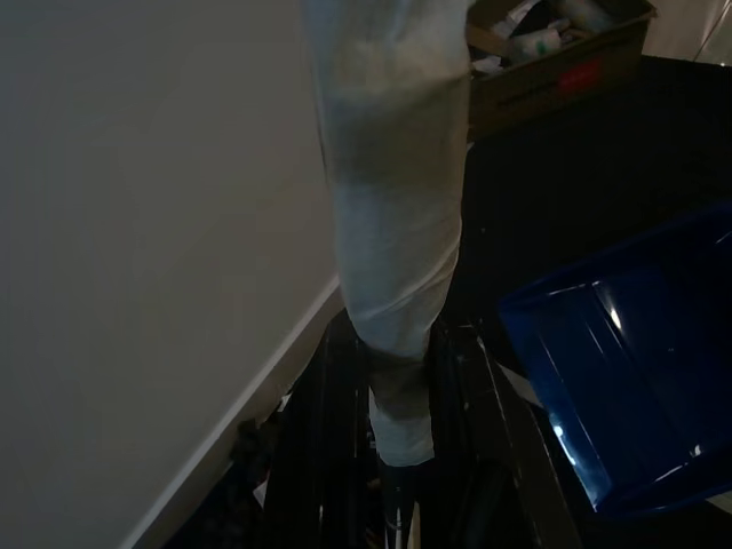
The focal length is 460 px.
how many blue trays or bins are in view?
Just one
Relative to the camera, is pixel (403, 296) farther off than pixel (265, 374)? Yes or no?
no
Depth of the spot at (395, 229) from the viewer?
0.065 m
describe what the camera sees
A dim view of a long, pale, fabric-like covered object hanging down the middle, with a plain wall and baseboard on the left, a shiny blue tray on the right and an open box of odds and ends at the top right.
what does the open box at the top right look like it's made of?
It looks like cardboard.
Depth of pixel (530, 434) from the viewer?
0.069 m
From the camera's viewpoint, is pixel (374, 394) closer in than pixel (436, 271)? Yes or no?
no
